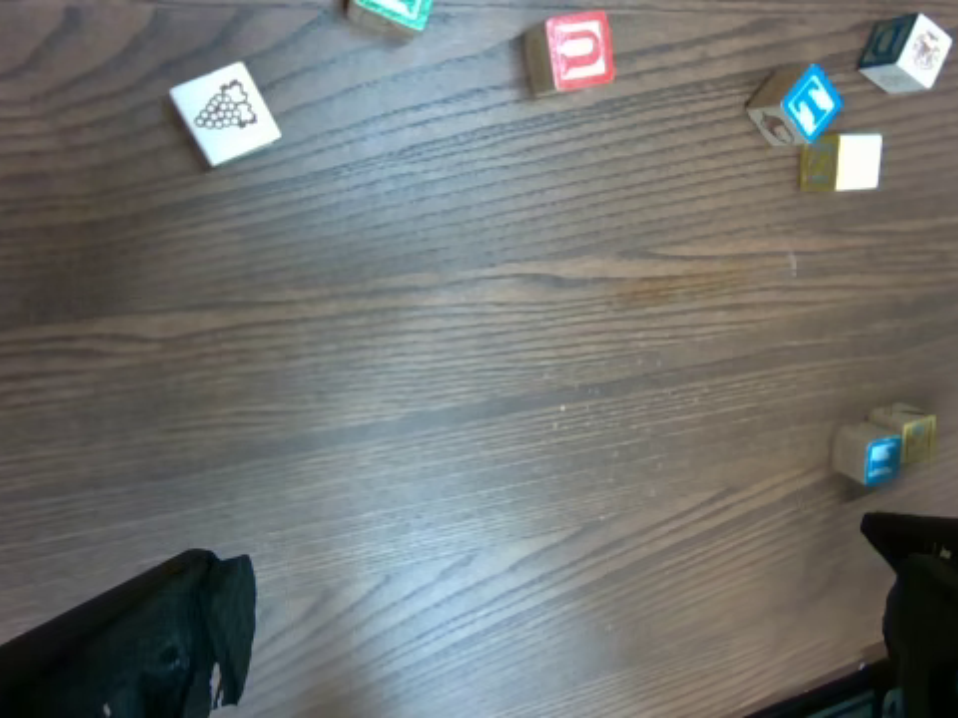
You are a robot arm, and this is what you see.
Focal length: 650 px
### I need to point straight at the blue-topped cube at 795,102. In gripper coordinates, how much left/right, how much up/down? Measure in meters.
right: 0.131 meters, up: 0.045 meters

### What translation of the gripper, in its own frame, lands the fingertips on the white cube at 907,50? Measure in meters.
right: 0.200 meters, up: 0.070 meters, forward: 0.321 meters

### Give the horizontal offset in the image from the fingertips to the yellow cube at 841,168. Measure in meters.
right: 0.166 meters

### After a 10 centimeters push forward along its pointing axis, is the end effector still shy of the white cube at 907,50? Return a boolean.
true

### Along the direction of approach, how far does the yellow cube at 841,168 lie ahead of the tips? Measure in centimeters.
29.9 centimeters

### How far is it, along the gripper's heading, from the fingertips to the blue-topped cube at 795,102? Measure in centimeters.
29.0 centimeters

